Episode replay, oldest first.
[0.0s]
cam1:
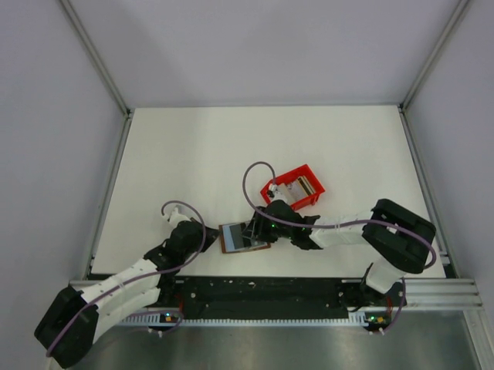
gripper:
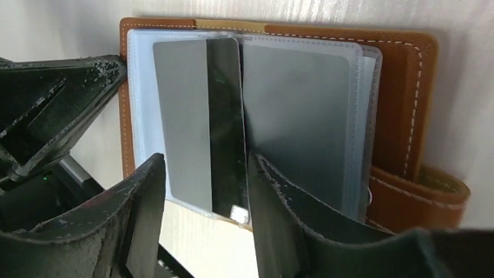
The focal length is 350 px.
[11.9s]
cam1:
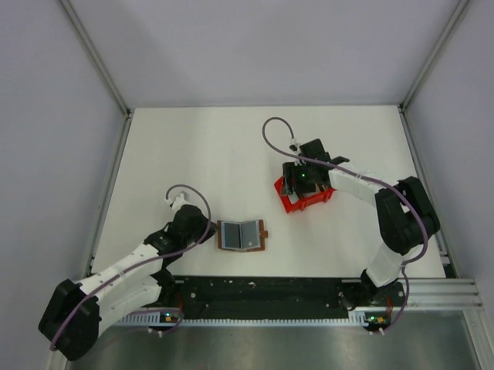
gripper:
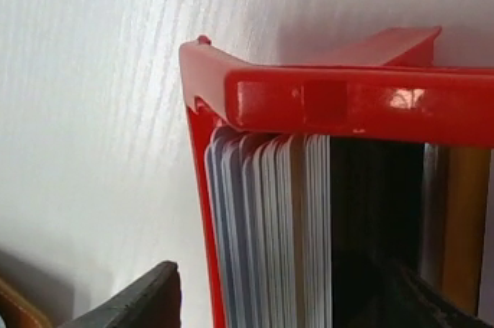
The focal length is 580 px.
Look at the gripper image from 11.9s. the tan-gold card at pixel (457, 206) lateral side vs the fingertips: right
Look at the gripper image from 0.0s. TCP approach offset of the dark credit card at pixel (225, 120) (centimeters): 1.4
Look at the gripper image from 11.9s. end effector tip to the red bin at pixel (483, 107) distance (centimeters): 7.7
